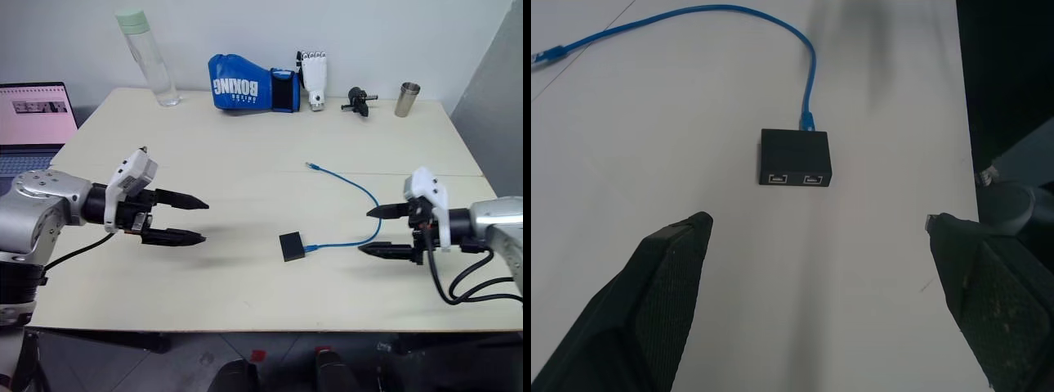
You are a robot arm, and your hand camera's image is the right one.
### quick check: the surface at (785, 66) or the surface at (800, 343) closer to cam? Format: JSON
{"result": "surface at (800, 343)"}

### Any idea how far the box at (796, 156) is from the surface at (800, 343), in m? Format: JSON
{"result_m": 0.128}

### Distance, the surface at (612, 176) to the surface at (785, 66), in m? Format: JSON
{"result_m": 0.189}

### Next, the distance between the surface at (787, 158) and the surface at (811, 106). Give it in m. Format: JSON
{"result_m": 0.078}

